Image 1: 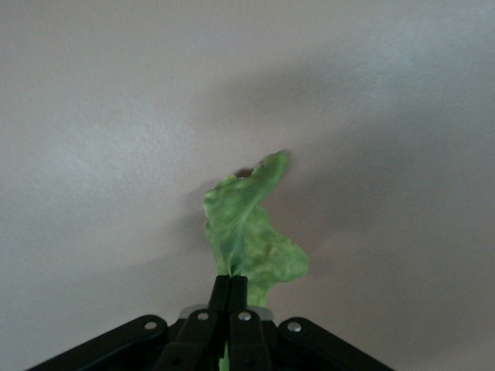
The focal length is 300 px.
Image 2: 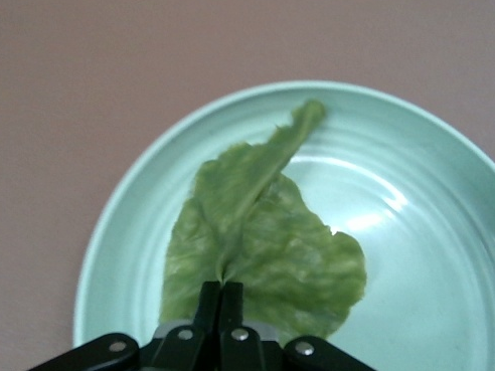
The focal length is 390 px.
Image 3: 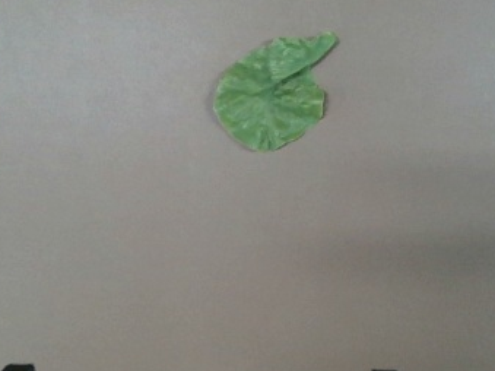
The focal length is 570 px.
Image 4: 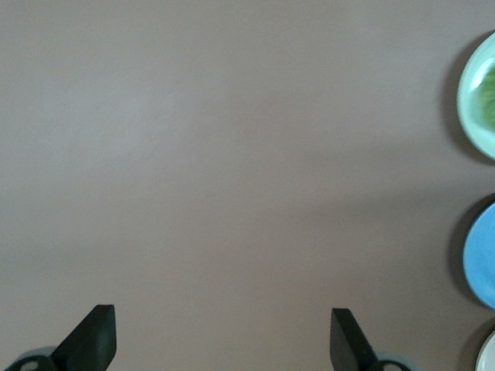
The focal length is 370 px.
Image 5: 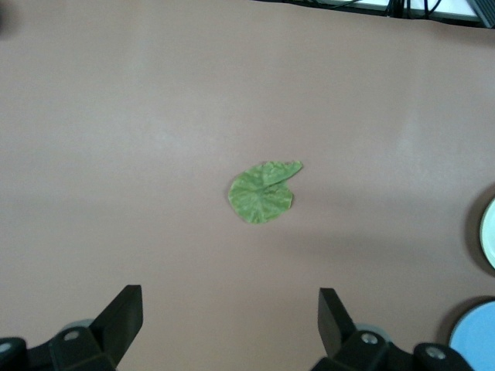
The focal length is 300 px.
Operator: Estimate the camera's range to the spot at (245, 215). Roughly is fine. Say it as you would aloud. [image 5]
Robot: fifty-seven centimetres
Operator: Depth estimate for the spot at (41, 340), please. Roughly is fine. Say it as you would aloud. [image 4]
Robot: sixty centimetres
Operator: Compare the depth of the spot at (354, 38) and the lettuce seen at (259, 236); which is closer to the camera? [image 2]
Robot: the lettuce seen at (259, 236)
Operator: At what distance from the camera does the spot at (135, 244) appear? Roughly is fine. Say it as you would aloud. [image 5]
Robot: fifty-eight centimetres
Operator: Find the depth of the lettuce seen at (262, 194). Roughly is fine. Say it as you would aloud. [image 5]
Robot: fifty-six centimetres
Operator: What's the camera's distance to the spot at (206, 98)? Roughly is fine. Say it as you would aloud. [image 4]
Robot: fifty-four centimetres
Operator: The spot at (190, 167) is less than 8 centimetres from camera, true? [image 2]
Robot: no
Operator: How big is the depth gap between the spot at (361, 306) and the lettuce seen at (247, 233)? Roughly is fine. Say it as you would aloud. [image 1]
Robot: six centimetres
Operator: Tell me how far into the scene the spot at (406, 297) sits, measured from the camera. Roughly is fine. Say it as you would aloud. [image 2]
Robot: seventeen centimetres
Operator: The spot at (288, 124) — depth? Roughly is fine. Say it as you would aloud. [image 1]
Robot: twenty-one centimetres
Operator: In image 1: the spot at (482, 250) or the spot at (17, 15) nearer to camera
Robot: the spot at (17, 15)
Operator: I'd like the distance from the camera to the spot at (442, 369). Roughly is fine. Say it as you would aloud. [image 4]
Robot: fifty-nine centimetres
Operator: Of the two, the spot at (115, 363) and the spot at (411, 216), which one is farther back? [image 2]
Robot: the spot at (411, 216)
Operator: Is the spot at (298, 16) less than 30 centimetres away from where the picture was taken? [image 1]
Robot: yes
